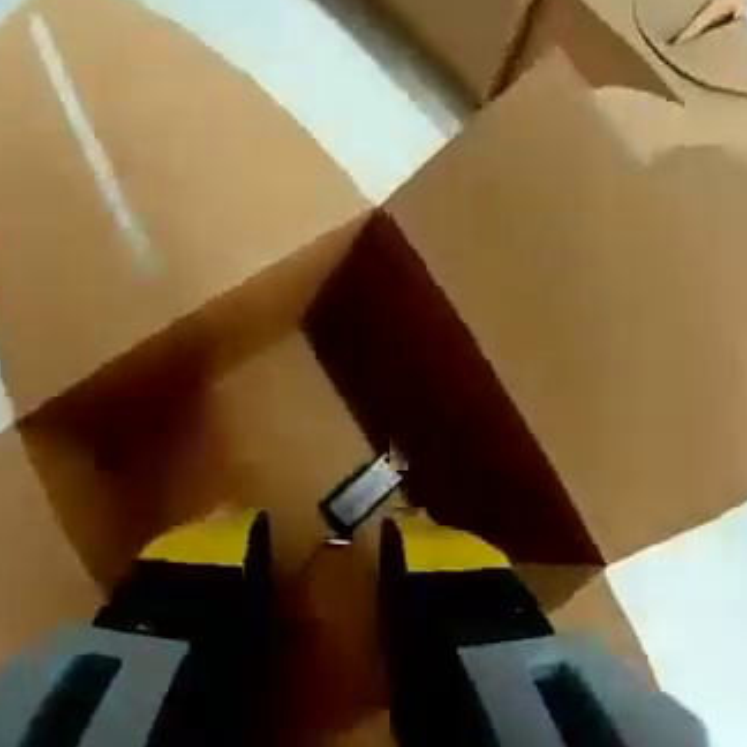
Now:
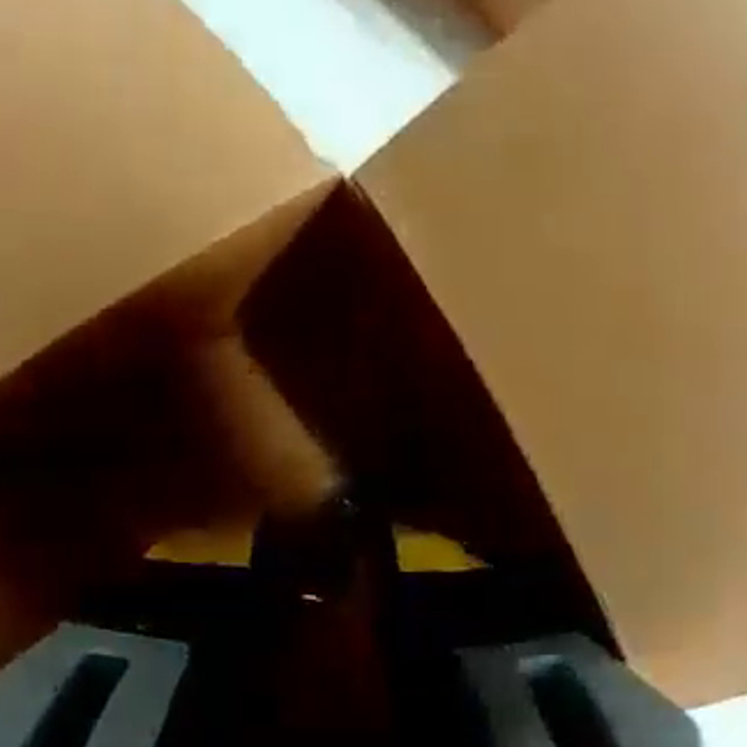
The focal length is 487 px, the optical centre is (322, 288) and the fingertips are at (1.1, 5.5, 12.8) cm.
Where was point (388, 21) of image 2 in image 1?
[453, 126]
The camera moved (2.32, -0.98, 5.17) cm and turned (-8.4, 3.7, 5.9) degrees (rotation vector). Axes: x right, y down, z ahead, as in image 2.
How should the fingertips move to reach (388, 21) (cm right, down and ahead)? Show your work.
Same point in image 1: (453, 126)
Lens distortion: too large to triangulate
Depth ≈ 14.2 cm
Right of the camera ≈ 2.2 cm
Down from the camera ≈ -8.8 cm
Offset = (right, down, depth) − fingertips = (2.2, -8.8, 14.2) − (1.1, 5.5, 12.8) = (1.1, -14.3, 1.4) cm
Between the fingers? no
